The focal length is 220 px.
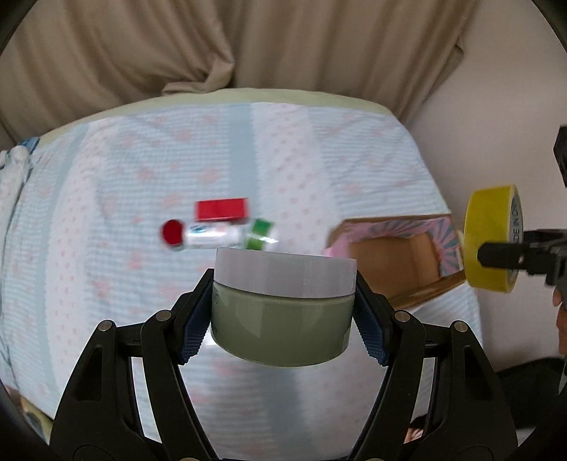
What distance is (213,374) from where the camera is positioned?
0.298 meters

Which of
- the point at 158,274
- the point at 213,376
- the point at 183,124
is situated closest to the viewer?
the point at 213,376

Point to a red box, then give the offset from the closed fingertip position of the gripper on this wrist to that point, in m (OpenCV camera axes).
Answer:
(221, 210), offset (-0.120, -0.052, 0.280)

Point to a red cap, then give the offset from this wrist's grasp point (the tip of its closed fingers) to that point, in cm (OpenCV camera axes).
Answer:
[172,233], offset (-21.4, -0.7, 25.1)

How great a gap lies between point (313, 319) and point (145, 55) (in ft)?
2.774

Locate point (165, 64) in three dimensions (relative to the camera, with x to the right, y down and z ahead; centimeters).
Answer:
(-40.5, -53.0, 52.3)

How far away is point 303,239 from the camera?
0.449 meters

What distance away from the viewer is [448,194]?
0.726 metres

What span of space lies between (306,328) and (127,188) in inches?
20.95

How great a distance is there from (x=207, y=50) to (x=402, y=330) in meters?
0.796

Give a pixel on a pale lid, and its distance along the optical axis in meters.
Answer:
[285, 274], 0.074 meters

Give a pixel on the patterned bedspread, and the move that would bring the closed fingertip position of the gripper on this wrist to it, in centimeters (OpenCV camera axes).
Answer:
(106, 283), offset (-36.1, 9.7, 18.9)

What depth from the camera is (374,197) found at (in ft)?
1.730

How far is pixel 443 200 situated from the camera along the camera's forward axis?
59.0cm

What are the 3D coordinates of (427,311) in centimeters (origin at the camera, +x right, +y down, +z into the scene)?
(34.5, 22.3, 40.8)

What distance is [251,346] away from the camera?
7.3 cm

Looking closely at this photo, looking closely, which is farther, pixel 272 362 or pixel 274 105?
pixel 274 105

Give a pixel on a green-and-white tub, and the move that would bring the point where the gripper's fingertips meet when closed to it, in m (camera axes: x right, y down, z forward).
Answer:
(260,236), offset (-0.040, -0.005, 0.243)

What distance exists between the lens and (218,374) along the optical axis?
0.300 m

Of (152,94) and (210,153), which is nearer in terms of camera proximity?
(210,153)

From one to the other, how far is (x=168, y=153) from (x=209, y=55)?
37.7cm

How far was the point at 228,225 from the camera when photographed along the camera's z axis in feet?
1.362
